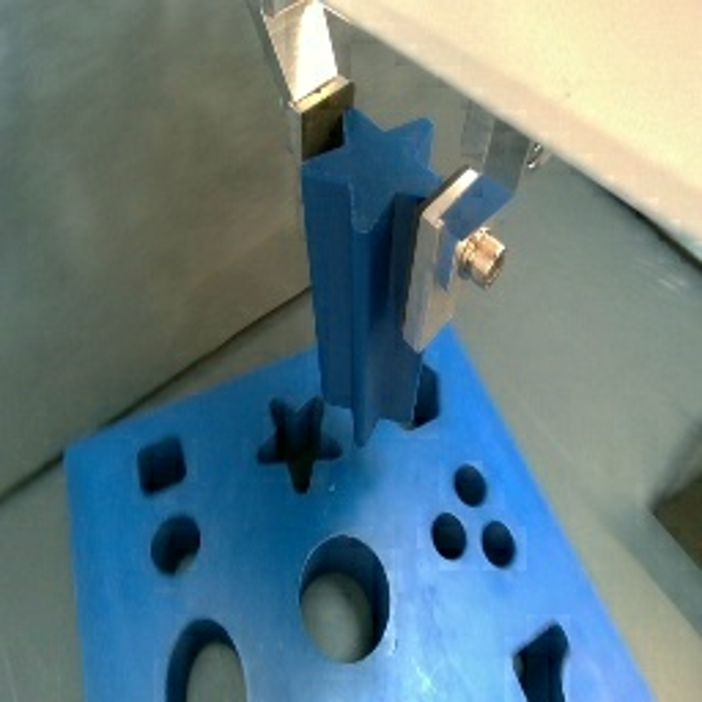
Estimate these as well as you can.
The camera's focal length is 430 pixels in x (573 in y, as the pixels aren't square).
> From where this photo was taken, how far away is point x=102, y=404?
About 27.1 centimeters
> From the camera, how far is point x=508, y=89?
About 7.4 centimeters
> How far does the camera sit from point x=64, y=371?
About 25.8 centimeters
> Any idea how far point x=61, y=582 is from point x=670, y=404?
About 43.7 centimeters
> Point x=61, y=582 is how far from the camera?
About 23.5 centimeters
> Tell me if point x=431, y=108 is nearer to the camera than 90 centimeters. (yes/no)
Yes
